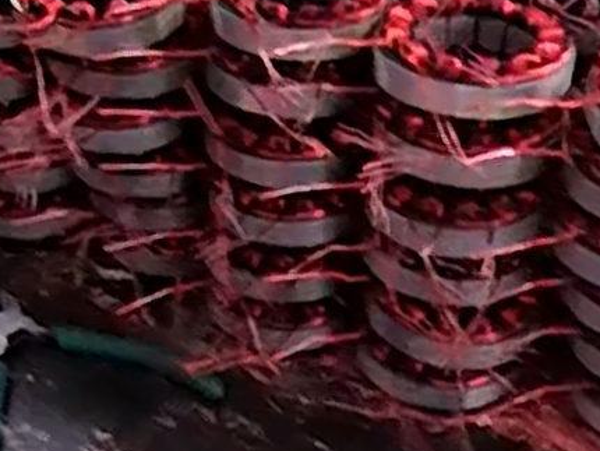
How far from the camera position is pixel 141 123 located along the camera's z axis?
535mm

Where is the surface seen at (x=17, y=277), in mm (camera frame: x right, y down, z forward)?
(-164, 30, 605)

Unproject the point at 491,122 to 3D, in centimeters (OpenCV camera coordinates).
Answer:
(8.4, -4.5, 46.3)

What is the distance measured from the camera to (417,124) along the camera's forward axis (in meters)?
0.468

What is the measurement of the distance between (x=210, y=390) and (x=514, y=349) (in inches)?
6.13

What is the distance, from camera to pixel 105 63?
505mm

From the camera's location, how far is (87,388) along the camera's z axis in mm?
548

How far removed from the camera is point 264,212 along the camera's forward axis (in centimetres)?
51.9

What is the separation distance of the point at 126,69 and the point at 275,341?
0.160m

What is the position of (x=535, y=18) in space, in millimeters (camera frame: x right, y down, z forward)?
(108, -94, 482)

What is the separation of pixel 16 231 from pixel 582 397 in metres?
0.332

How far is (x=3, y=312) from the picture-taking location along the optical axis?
588 millimetres

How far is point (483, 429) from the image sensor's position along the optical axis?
525 mm

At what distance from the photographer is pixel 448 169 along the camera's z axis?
447mm

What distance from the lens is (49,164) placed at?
595 mm
